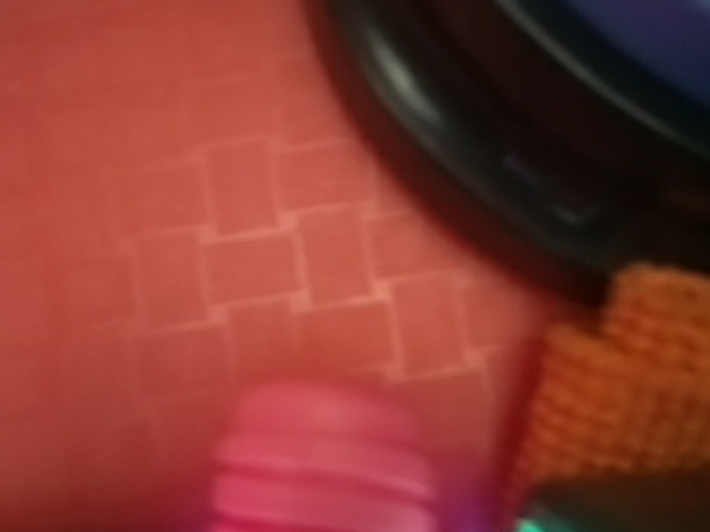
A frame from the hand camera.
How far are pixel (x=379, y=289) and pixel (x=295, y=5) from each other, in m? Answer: approximately 0.037 m
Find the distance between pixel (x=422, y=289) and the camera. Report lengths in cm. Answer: approximately 8.1 cm
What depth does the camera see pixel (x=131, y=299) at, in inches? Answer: approximately 3.1 in
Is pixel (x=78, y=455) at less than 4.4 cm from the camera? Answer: no
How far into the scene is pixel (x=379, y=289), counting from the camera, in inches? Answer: approximately 3.2 in
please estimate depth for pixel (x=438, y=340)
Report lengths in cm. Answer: approximately 8.0 cm
